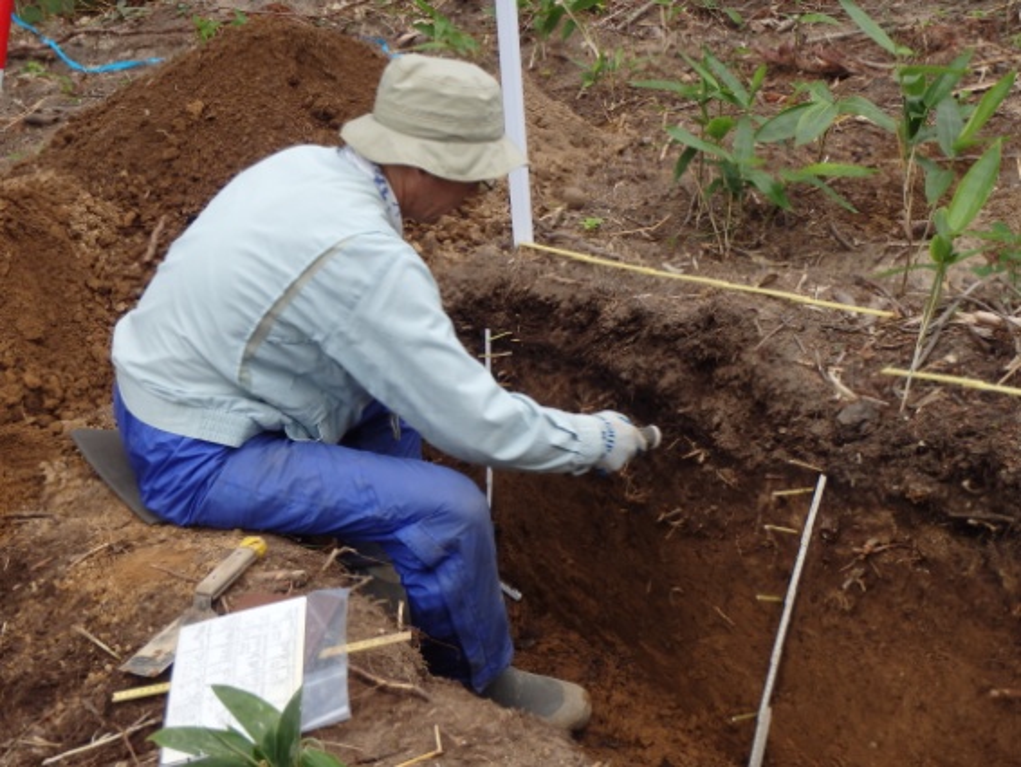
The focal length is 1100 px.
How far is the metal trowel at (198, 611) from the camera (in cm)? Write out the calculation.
Edges: (264, 539), (136, 676)
True span ~ 37.5 cm
Span in pixels = sqrt((264 - 136)**2 + (676 - 539)**2) = 187 px
Depth = focal length * true span / span in pixels = 1100 * 37.5 / 187 = 220.6 cm
